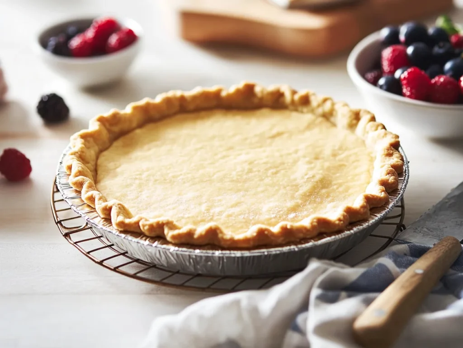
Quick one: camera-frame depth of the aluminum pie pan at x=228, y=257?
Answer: 544 mm from the camera.
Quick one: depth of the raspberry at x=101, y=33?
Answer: 799 mm from the camera.
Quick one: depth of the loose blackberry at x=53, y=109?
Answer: 748 mm from the camera.
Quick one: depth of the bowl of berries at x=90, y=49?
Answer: 793 mm from the camera.
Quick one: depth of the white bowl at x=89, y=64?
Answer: 776 mm from the camera.
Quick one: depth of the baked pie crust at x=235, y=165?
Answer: 633 mm from the camera.
